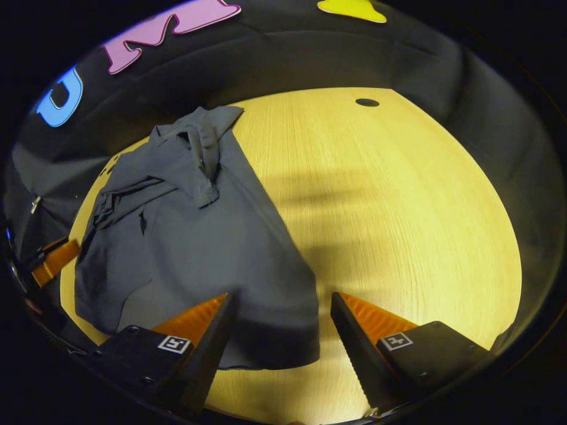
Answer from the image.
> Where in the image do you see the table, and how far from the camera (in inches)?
(401, 224), 6.9 inches
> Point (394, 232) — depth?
6.8 inches.
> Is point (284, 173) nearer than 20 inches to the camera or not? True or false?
True.
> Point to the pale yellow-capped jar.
Not in the image.
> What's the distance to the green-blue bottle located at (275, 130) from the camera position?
Can't see any green-blue bottle.
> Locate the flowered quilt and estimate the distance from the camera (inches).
Not in this picture.
